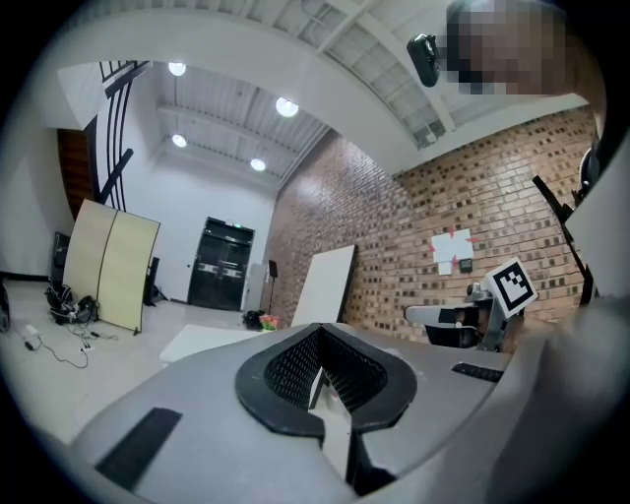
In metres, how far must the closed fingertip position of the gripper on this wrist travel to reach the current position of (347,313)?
1.664

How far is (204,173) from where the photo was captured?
15.625 ft

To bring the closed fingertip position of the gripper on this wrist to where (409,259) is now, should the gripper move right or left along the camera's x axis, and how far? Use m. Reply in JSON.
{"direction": "right", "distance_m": 0.788}

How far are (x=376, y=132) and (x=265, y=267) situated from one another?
4842 mm

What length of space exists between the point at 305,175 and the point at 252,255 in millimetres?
3661

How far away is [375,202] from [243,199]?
5778 mm

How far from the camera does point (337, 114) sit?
37.70 inches

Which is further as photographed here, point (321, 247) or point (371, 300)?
point (321, 247)

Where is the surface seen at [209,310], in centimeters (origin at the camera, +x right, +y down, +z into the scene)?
(-367.4, 200.7, 415.7)

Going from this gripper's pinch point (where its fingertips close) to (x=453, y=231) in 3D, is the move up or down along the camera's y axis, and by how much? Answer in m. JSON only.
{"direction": "up", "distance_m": 0.202}

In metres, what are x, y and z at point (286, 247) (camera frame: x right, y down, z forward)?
(-0.797, -0.091, 3.725)

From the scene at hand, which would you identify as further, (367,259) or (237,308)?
(237,308)

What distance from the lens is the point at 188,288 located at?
4.125 metres

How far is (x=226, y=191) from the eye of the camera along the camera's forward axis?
208.13 inches

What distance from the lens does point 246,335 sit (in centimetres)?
106.0

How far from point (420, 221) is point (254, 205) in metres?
6.240

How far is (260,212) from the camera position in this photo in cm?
605.2

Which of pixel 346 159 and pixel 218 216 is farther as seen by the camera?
pixel 218 216

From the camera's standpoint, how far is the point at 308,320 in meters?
1.746

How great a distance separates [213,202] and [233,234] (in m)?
1.551

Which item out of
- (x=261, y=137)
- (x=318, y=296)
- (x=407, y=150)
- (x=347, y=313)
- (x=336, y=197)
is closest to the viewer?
(x=407, y=150)

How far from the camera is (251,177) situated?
5741mm

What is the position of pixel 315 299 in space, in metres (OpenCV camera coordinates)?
(-0.036, 0.620, 1.836)

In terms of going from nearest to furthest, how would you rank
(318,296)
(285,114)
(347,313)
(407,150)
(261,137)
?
(407,150)
(347,313)
(318,296)
(285,114)
(261,137)

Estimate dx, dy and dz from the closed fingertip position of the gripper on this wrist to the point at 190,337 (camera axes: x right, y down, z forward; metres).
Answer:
(-0.856, 0.519, 0.613)

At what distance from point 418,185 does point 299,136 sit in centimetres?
481.4

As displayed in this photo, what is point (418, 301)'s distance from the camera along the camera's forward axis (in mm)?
1018
